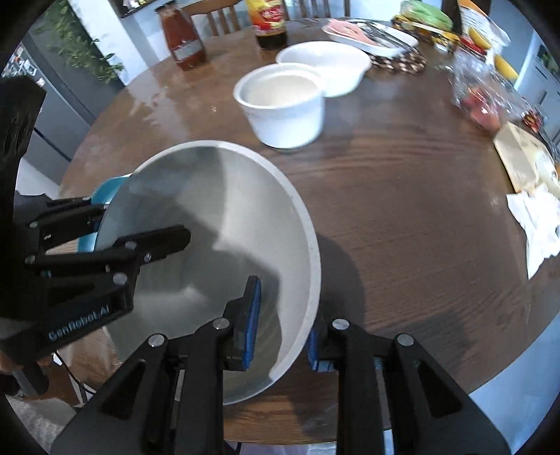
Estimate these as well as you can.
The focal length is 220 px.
Distance of the surface at x=143, y=86 from the lens? (Unit: m) Number only.

0.38

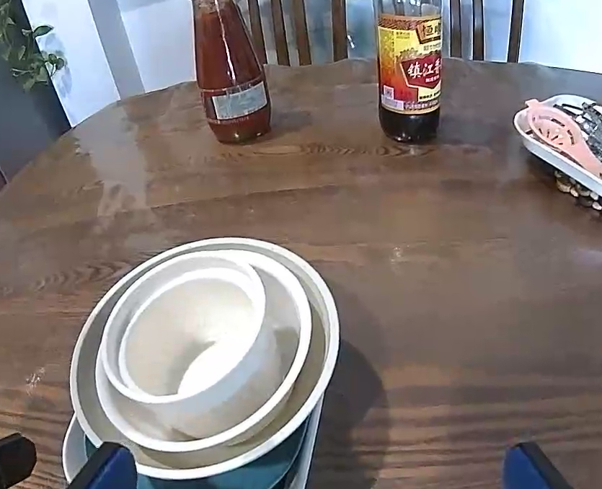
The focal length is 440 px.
Distance of the surface at x=353, y=164 from the lens? (Unit: m) Number only.

0.42

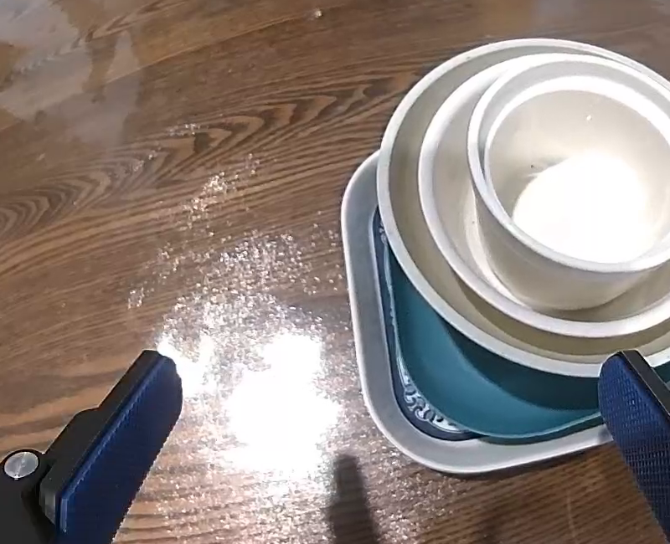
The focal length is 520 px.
Distance of the surface at x=266, y=322 from the lens? (Unit: m) Number only.

0.23

